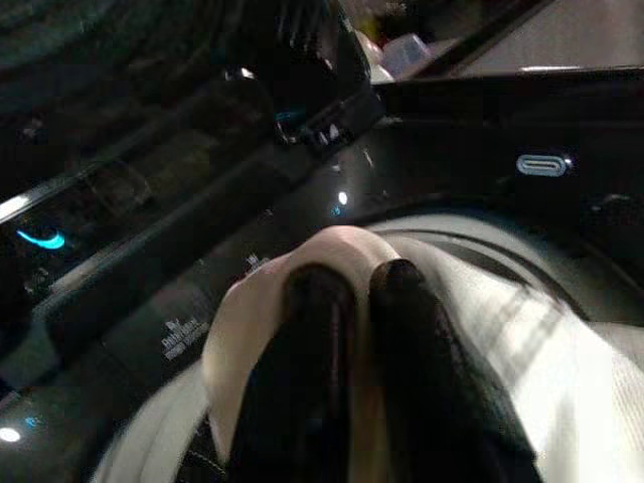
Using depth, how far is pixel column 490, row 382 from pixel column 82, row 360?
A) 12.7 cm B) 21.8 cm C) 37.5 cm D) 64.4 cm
C

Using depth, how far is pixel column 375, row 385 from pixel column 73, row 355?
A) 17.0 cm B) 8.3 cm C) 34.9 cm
C

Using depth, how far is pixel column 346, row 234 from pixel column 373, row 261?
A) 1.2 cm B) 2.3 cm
A

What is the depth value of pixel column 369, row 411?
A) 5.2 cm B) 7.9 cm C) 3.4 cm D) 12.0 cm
B

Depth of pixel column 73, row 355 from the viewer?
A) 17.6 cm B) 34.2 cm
B

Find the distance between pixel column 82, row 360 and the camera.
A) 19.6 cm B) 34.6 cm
B

